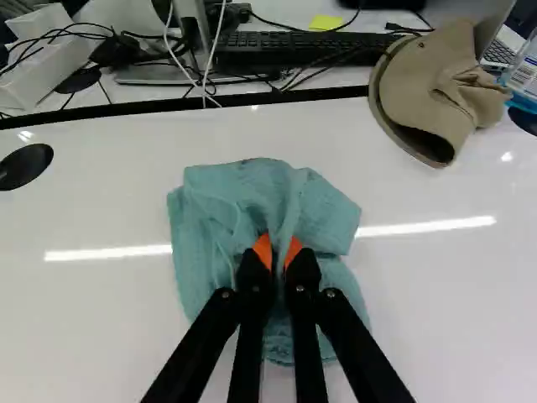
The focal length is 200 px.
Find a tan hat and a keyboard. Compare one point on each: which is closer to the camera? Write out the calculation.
Tan hat: pixel (431, 94), depth ≈ 32.0 cm
Keyboard: pixel (284, 49), depth ≈ 36.8 cm
Comparison: 32.0 < 36.8
Answer: tan hat
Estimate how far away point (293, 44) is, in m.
0.381
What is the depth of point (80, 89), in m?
0.362
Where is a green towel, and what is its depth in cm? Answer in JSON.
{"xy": [224, 205], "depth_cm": 18.6}
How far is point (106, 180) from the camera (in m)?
0.260
